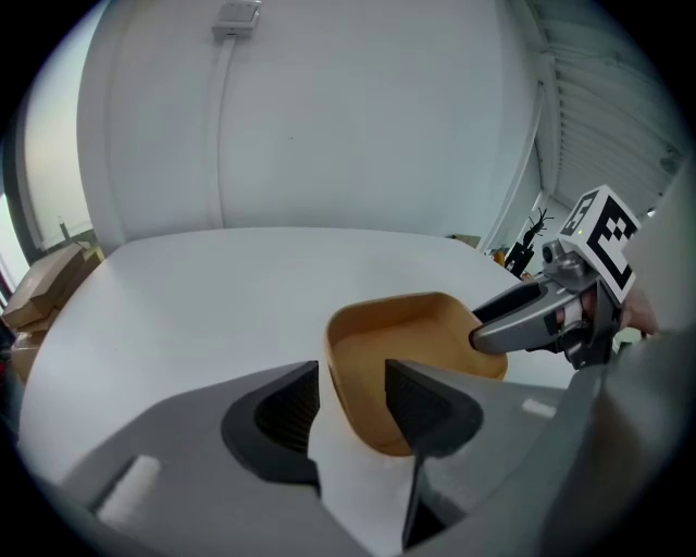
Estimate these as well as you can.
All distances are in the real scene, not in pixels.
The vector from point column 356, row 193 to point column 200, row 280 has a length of 438 mm.
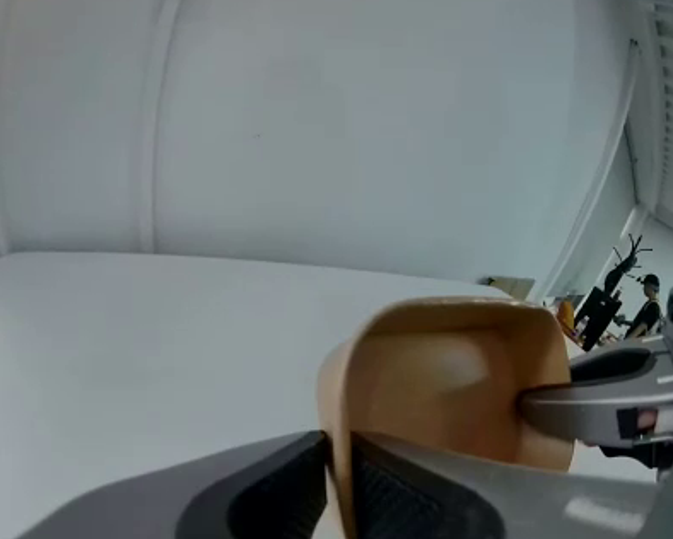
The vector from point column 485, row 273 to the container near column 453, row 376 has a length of 913 mm.
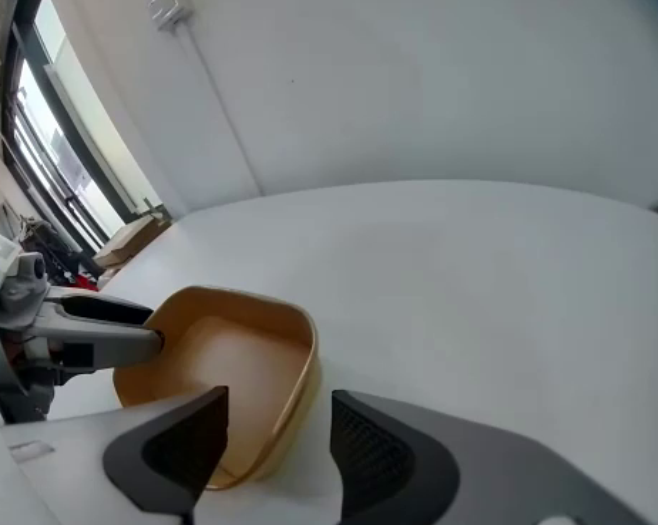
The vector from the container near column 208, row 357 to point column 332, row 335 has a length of 108 mm.
